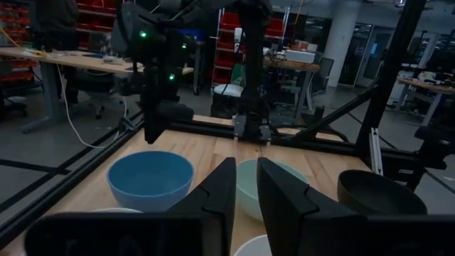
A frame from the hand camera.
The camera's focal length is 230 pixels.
I'm trying to aim at the top bowl at (151, 175) — tell me the sideways and up/down shift. A rough figure will do.
left: 17 cm, down: 20 cm
fingertips to the top bowl at (151, 175), forward component along the approach axis only? A rough figure will do.
approx. 32 cm
